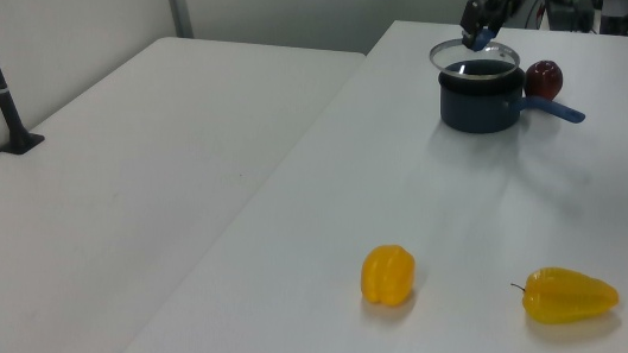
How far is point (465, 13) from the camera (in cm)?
126.1
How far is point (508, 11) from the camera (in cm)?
129.9
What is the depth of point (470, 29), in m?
1.271
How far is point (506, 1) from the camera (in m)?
1.275
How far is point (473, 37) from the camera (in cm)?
131.1
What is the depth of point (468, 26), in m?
1.279
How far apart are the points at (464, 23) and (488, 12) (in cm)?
4.4
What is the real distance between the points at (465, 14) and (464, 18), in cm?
0.8
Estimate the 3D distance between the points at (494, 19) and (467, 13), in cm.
10.8
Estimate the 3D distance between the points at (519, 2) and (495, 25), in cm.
6.0
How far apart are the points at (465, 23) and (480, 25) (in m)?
0.026
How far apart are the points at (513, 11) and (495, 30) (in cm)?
4.7
